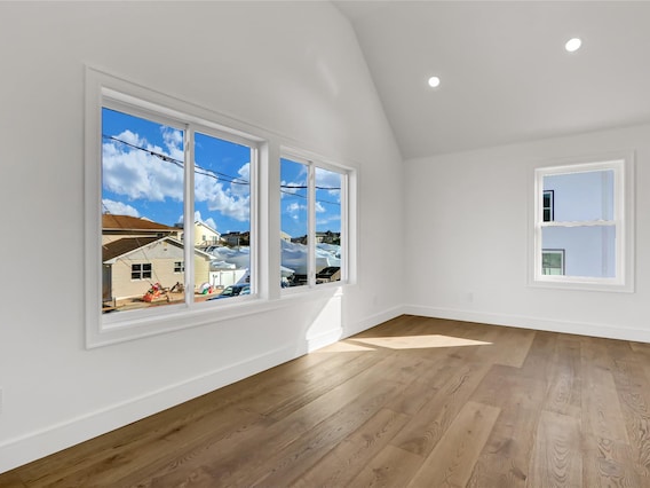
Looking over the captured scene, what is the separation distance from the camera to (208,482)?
5.80 ft

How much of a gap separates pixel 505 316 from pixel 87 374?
16.1ft

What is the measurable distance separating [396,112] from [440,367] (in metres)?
3.49

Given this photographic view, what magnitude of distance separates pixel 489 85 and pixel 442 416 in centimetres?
386

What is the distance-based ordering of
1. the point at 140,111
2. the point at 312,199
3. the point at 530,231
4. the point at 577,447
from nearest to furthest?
the point at 577,447 → the point at 140,111 → the point at 312,199 → the point at 530,231

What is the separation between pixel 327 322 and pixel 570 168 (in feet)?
12.0

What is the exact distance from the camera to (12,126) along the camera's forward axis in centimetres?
182

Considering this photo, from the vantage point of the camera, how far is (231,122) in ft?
9.79

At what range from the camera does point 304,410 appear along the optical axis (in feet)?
8.35

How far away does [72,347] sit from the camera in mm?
2041

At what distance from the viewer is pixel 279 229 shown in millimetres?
3504

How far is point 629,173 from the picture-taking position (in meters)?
4.40

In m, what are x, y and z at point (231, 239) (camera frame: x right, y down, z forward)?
(-0.82, -0.03, 3.22)

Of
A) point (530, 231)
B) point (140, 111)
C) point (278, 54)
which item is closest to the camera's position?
point (140, 111)

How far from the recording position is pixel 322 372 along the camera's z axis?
129 inches

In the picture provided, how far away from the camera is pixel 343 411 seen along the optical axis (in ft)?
8.33

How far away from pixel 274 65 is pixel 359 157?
1.74m

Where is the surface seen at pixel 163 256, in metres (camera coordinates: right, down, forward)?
(-1.19, 0.09, 2.68)

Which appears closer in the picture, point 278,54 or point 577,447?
point 577,447

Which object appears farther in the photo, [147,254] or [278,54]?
[278,54]

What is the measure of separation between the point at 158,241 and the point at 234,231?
73 centimetres

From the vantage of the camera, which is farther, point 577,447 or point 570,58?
point 570,58

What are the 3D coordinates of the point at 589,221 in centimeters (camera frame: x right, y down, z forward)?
(329, -28, 472)
